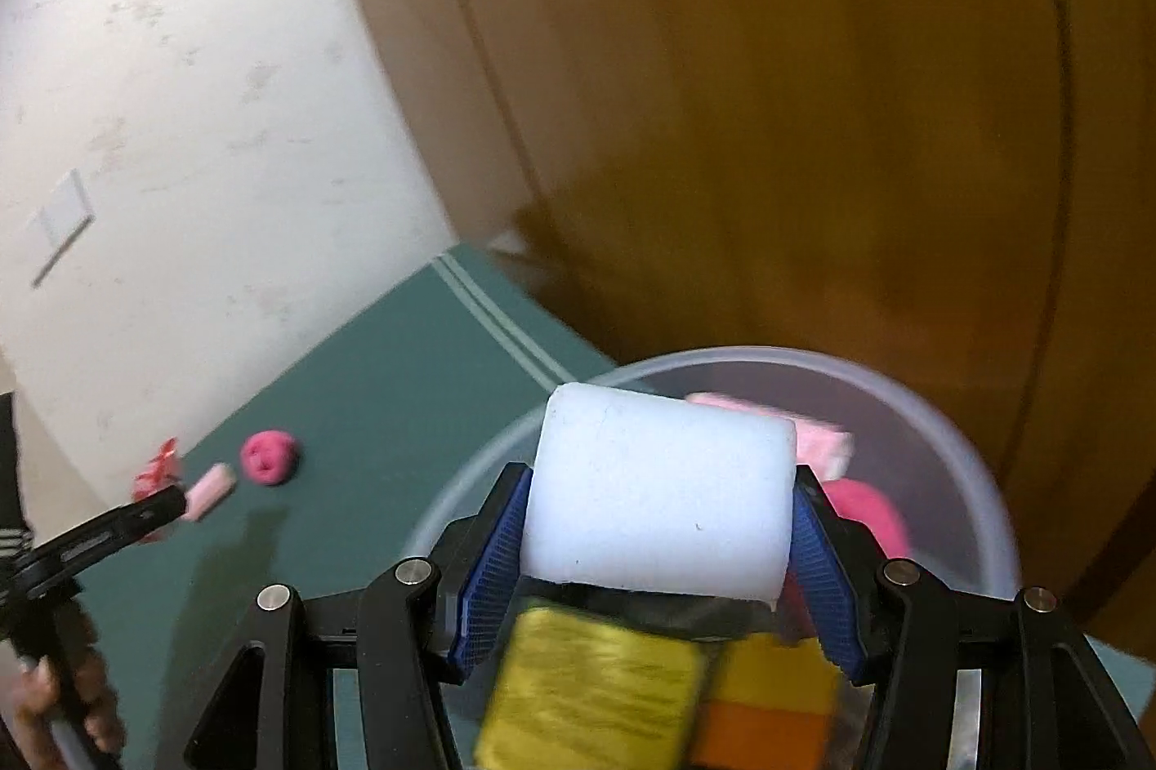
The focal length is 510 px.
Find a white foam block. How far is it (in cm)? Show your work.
Location: (651, 493)
Edge pixels: (533, 478), (791, 512)
Apparent size = √((791 - 533)² + (512 - 478)²) = 260 px
Actual size ≈ 5.6 cm
Depth = focal length · actual size / apparent size = 510 · 5.6 / 260 = 11.0 cm
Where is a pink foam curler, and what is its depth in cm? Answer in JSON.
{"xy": [270, 456], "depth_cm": 30.7}
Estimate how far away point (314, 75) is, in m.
0.489
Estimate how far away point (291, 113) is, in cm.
49.0
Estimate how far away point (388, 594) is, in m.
0.066
